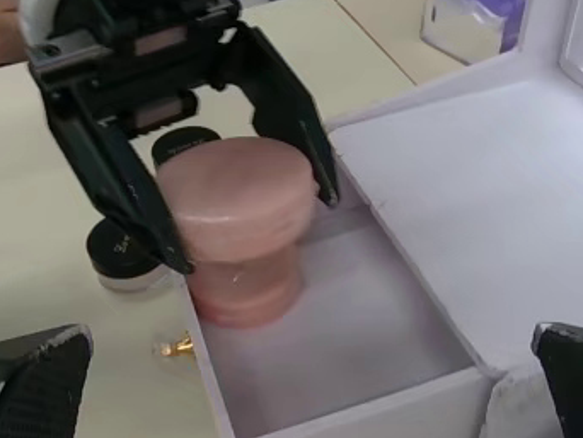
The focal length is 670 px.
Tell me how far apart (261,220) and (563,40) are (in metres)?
0.21

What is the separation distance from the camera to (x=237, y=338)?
0.29m

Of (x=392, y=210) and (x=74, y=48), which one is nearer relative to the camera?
(x=74, y=48)

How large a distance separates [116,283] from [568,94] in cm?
27.5

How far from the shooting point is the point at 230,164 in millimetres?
238

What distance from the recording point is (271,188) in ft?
0.75

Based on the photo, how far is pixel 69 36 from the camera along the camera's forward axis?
229mm

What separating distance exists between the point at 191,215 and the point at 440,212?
0.12 m

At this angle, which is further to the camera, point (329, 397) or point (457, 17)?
point (457, 17)

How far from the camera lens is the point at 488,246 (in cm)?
27.0

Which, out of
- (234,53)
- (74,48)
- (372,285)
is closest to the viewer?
(74,48)

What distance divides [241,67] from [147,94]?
42 mm

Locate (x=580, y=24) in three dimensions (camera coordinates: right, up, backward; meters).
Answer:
(0.139, 0.093, -0.340)

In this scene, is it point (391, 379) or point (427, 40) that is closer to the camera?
point (391, 379)

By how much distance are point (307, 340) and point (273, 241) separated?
0.08 meters

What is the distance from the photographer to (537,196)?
0.948ft

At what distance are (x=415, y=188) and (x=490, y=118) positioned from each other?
0.07 meters

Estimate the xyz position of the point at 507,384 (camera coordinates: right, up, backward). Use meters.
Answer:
(0.073, -0.056, -0.228)

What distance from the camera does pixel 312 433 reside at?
21.9 cm

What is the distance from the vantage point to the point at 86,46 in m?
0.22

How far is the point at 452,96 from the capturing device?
0.35 metres

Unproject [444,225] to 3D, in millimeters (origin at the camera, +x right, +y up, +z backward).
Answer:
(62, -3, -279)

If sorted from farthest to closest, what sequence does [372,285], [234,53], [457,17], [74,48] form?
[457,17], [372,285], [234,53], [74,48]
